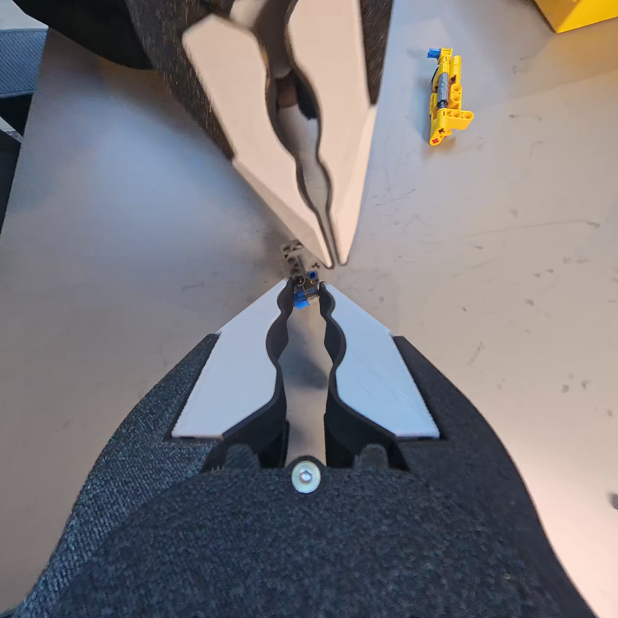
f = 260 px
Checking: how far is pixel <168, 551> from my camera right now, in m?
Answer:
0.042
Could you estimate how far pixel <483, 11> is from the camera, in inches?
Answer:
8.5
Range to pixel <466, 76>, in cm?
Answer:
20.4
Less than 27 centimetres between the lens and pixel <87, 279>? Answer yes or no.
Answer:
yes
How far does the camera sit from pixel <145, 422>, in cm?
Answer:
6.5
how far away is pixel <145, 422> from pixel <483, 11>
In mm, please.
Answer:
368
